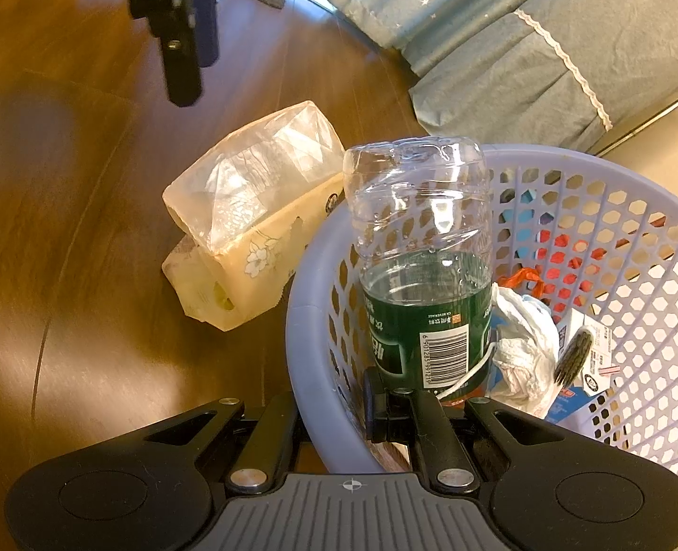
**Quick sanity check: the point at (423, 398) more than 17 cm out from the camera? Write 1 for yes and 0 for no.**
0

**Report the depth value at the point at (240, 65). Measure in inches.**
Roughly 14.6 in

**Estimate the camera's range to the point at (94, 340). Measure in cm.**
Roughly 16.5 cm

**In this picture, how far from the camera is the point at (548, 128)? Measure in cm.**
Roughly 58.9 cm

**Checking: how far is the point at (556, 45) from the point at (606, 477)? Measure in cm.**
Roughly 78.3 cm

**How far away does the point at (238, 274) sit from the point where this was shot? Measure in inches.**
Roughly 6.1 in

